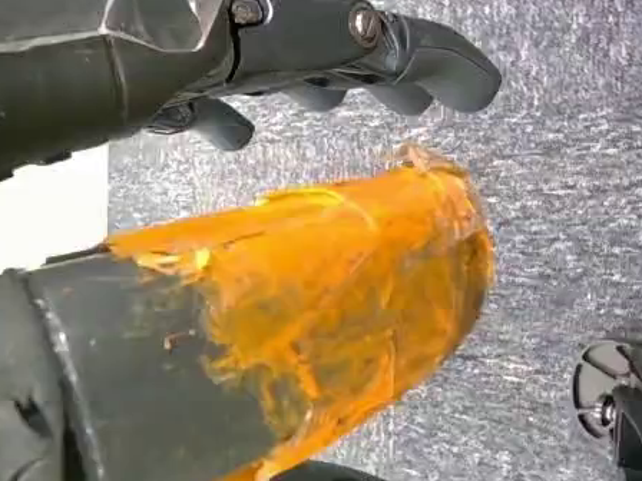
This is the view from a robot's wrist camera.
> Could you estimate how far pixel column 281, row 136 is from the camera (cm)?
Looks like 87.2cm.
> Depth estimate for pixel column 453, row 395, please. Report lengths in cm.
It's roughly 68.2cm from the lens.
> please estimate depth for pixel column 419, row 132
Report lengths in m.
0.702m or so.
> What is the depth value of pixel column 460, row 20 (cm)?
Somewhere near 66.2cm.
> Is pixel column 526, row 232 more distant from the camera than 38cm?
yes
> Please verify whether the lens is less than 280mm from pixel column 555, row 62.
no
